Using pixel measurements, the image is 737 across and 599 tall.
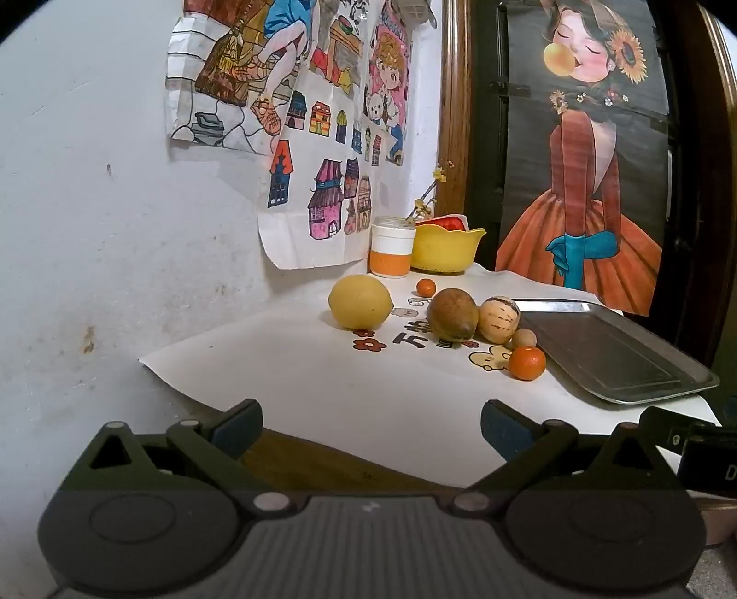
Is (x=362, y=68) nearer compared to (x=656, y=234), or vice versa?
(x=362, y=68)

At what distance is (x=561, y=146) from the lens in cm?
85.4

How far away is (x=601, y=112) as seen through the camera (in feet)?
2.52

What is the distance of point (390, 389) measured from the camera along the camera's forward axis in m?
0.24

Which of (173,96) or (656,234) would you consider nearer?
(173,96)

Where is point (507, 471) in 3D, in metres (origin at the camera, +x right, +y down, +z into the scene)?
(0.031, 0.035, 0.069)

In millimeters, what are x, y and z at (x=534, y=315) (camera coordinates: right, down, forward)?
(235, -7, 458)

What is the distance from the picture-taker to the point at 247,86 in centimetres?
26.8

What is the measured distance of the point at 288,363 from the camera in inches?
10.33

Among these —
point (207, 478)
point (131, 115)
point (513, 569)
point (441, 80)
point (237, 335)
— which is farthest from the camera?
point (441, 80)

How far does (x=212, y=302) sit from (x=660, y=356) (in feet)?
1.68

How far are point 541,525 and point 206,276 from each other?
1.032 feet

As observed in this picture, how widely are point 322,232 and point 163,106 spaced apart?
28.8 cm

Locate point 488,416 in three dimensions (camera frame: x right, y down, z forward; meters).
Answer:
(0.047, 0.039, 0.130)

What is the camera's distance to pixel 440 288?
1.964ft

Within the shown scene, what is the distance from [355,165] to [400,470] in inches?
18.18

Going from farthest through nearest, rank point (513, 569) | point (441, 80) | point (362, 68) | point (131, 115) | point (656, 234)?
point (656, 234) > point (441, 80) > point (362, 68) > point (131, 115) > point (513, 569)

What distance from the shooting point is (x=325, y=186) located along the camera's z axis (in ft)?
1.43

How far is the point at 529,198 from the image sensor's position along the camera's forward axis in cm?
94.1

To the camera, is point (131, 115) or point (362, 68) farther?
point (362, 68)

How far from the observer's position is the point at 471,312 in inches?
12.54

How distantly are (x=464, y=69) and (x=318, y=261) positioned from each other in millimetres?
706

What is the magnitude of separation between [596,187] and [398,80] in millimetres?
701
